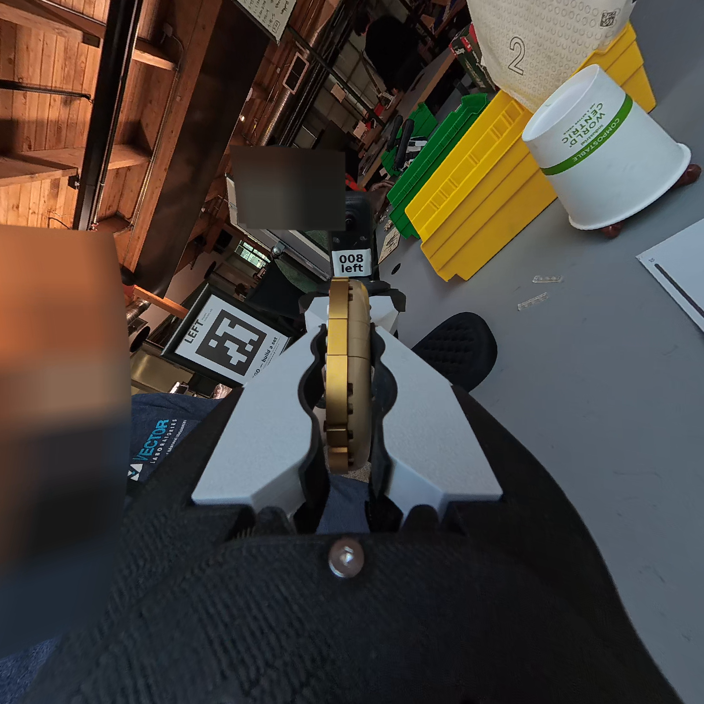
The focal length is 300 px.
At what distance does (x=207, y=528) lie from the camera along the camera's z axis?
0.058m

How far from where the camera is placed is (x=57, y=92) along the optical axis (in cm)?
284.2

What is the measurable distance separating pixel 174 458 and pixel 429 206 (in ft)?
2.024

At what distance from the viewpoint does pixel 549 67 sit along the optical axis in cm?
35.1

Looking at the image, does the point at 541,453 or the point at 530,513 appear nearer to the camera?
the point at 530,513

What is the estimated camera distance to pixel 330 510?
359 millimetres

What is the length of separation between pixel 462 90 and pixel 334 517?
1.453 metres

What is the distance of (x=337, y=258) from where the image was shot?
29.7 centimetres

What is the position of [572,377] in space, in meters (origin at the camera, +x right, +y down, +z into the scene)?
(0.190, 0.022, 0.255)

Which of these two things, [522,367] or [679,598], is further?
[522,367]

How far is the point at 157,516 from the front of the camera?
0.197ft

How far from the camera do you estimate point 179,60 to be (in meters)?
3.788

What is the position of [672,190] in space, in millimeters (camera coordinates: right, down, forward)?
(288, -145, 265)

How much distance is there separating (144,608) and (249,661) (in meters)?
0.018

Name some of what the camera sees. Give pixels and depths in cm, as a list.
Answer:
- grey table [590,419]: 22.7 cm
- white cup [605,148]: 24.3 cm

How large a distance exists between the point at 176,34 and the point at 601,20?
18.049 ft

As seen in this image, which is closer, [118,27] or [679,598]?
[679,598]

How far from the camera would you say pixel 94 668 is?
0.039 metres
